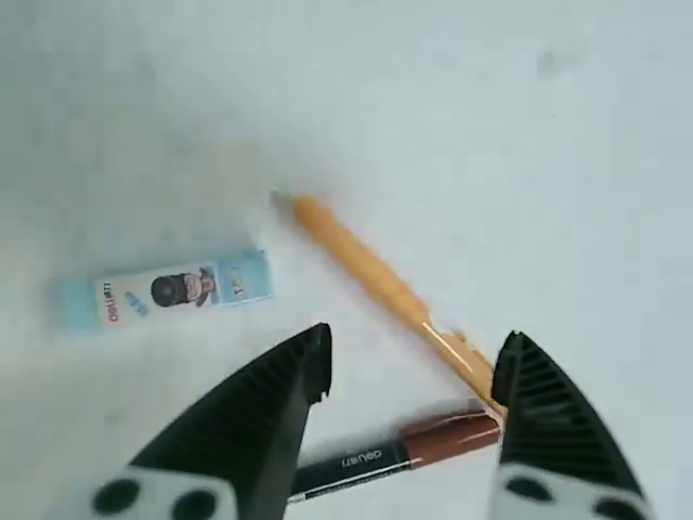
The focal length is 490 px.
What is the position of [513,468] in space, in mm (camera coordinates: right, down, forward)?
(25, 33, 79)

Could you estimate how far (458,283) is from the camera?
0.195 meters

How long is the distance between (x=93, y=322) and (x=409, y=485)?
0.442ft

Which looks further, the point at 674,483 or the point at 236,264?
the point at 674,483

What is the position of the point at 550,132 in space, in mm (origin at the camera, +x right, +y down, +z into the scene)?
(79, -52, 201)

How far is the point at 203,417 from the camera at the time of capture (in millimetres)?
98

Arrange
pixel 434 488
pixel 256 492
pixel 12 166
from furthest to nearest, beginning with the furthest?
1. pixel 434 488
2. pixel 12 166
3. pixel 256 492

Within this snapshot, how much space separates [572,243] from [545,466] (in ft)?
0.492

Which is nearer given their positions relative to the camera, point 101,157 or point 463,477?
point 101,157

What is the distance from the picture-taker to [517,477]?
0.254 feet

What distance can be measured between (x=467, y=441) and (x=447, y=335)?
0.043 metres

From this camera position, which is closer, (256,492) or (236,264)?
(256,492)

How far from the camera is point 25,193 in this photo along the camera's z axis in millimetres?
144

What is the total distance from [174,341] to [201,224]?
0.041 m

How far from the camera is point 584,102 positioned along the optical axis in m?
0.205

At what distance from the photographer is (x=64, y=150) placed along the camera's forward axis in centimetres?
14.6

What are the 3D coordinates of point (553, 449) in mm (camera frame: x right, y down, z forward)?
(34, 32, 84)

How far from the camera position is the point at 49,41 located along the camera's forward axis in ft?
0.464

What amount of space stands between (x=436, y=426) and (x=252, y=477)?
4.98 inches

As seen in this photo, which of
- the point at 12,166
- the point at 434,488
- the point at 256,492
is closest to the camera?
the point at 256,492

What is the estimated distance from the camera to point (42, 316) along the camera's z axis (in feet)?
0.493

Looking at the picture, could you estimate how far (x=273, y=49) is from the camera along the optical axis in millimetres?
162

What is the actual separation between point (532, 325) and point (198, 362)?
136 mm
